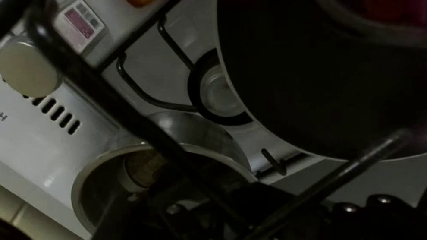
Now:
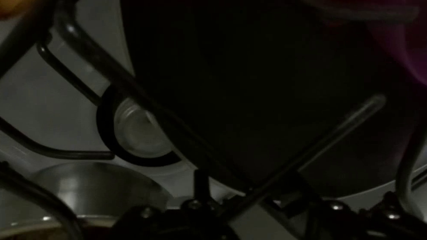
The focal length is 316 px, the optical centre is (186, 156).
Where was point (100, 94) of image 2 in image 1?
[194, 62]
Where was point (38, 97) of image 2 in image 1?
[150, 62]
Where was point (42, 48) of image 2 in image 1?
[160, 27]
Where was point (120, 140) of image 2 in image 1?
[203, 100]
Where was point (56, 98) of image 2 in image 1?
[162, 64]
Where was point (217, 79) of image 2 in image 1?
[280, 56]
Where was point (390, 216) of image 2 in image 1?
on the gripper
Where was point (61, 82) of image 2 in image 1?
[167, 52]
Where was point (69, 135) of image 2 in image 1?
[167, 92]
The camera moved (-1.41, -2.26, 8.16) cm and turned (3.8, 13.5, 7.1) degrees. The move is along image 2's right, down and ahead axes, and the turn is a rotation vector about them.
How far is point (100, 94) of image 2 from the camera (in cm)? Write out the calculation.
In image 1: (194, 62)
Lens distortion: small
With the camera's turn undone = (194, 62) rotated by (-3.8, -13.5, -7.1) degrees = (109, 87)
Shift in x = 109 − 100 = 9 px, too small to triangulate
Estimated depth ≈ 24.5 cm
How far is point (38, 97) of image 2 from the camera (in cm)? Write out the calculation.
In image 1: (150, 62)
Lens distortion: small
With the camera's turn undone = (150, 62) rotated by (-3.8, -13.5, -7.1) degrees = (62, 90)
Shift in x = 62 − 38 = 24 px
Pixels from centre = 62 − 186 = -124 px
Depth = (focal length × move right − pixels from centre × move ahead) / shift = (316 × (-1.41) − (-124) × 8.16) / 24 = (-445.56 − (-1011.84)) / 24 = 566.28 / 24 = 23.6 cm
